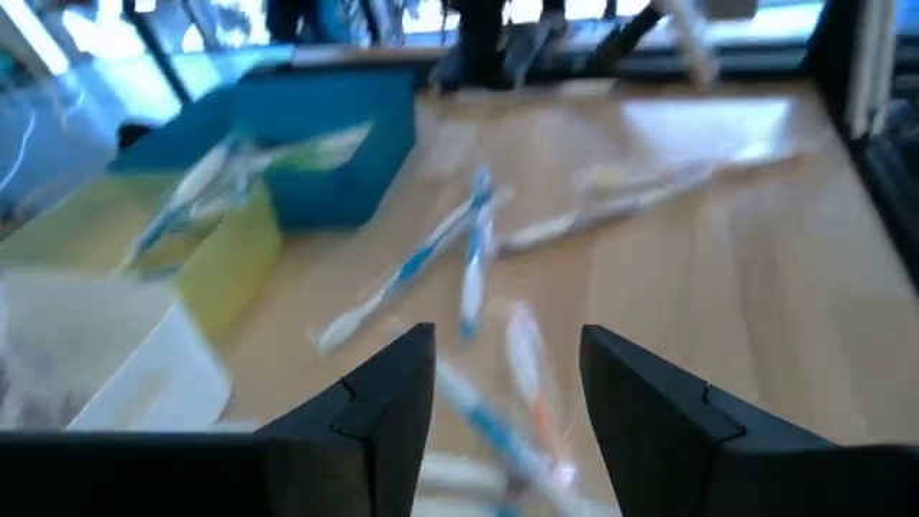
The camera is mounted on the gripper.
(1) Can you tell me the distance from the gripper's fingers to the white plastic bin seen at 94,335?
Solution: approximately 13.6 in
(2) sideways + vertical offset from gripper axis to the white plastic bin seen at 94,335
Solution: left 10.6 in; down 4.0 in
